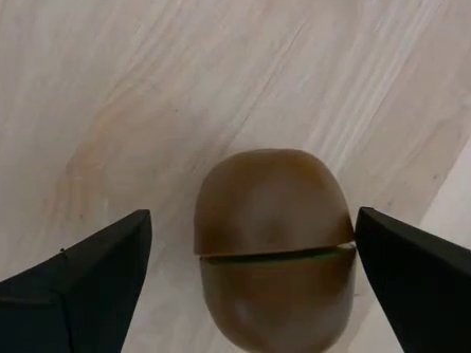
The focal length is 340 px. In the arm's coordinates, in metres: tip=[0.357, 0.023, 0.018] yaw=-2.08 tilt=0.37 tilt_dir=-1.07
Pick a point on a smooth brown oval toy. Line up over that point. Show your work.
Smooth brown oval toy: at (273, 225)
Going straight down, the gripper lands at: (250, 223)
Error right in the image ≈ 0.002 m
Error up in the image ≈ 0.003 m
Image right, in the arm's axes = (cos(yaw), sin(yaw)) = (cos(-2.08), sin(-2.08)) = (-0.487, -0.873)
Image up, in the arm's axes = (-sin(yaw), cos(yaw)) = (0.873, -0.487)
Move = error right × image right + error up × image up = 0.002 × (-0.487, -0.873) + 0.003 × (0.873, -0.487) = (0.002, -0.003) m
New position = tip + move = (0.357, 0.023) + (0.002, -0.003) = (0.359, 0.020) m
Distance to move = √(0.002² + (-0.003)²) = 0.004 m
Lined up before the move (within 0.02 m)? 0.004 < 0.02, so yes
